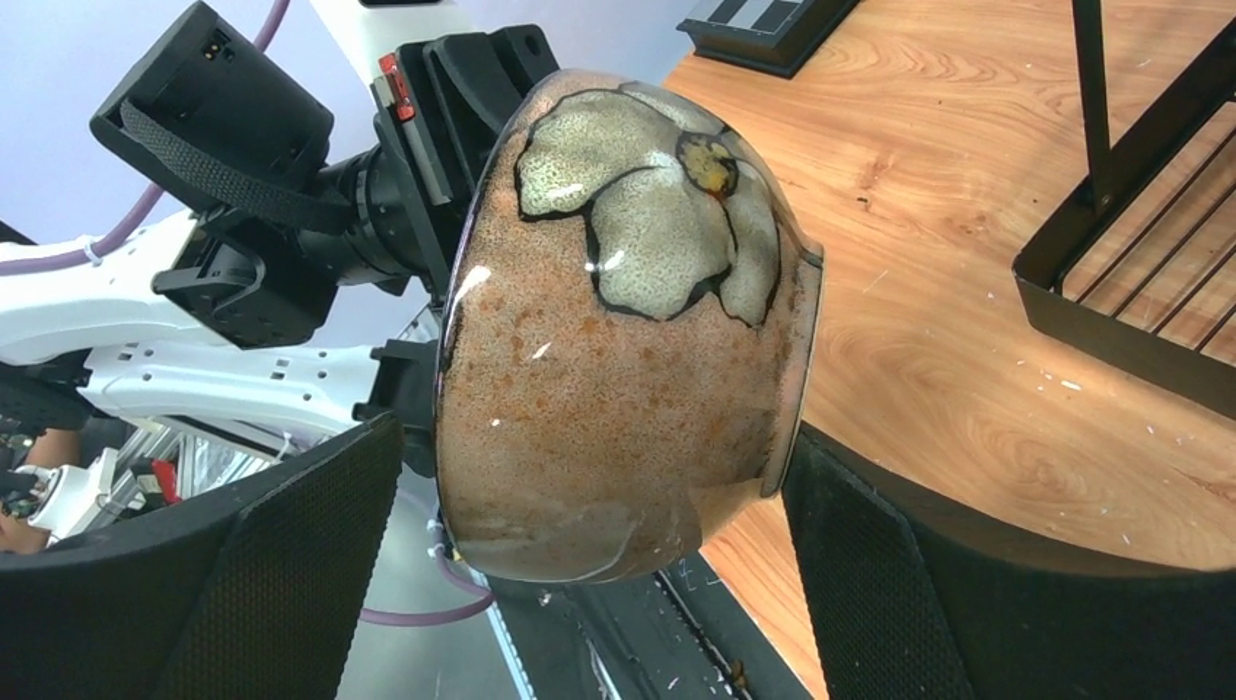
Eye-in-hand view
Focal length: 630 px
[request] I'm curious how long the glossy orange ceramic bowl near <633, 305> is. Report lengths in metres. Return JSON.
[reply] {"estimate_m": 0.10}
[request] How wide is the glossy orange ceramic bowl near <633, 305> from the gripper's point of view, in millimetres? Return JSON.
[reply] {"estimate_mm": 65}
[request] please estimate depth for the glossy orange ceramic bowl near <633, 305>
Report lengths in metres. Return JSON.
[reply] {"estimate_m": 0.10}
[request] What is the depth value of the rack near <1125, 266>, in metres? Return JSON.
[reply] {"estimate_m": 0.33}
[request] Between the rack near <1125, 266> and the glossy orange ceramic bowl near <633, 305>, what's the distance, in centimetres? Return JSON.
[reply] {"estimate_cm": 36}
